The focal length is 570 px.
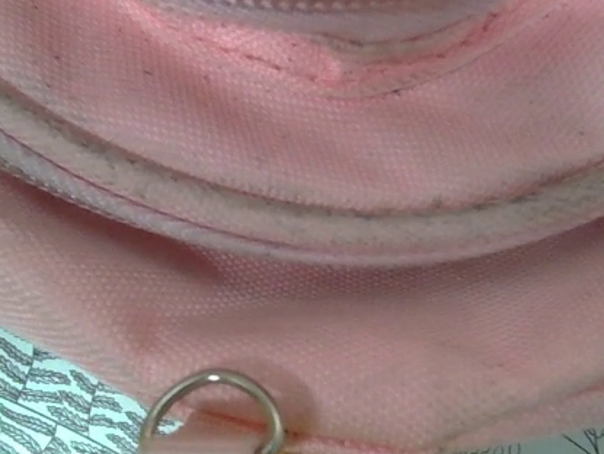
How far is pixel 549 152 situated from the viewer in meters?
0.10

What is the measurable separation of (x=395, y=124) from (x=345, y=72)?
1.4cm

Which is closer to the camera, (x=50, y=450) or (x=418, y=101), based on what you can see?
(x=418, y=101)

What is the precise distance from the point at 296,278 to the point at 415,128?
36mm

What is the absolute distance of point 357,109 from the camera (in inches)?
4.30

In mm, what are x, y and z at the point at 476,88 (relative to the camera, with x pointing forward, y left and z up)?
(109, -33, 26)

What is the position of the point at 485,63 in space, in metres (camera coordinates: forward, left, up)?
(0.109, -0.035, 0.031)

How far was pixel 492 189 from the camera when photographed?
104mm

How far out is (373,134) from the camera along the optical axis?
0.352 feet

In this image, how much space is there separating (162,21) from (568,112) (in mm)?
76

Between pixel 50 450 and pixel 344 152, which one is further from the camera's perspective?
pixel 50 450

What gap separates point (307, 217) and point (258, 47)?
0.03 m

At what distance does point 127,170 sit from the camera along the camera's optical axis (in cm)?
10.2

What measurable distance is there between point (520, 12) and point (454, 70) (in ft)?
0.05

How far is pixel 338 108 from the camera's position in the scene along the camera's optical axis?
0.11 meters

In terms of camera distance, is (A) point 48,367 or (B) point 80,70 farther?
(A) point 48,367

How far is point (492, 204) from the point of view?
0.10 m

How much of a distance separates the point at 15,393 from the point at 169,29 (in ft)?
0.33

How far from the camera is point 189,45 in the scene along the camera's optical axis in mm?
107

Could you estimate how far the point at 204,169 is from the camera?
0.10 meters

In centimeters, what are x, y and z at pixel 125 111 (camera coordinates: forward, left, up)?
(10.2, 3.2, 2.1)
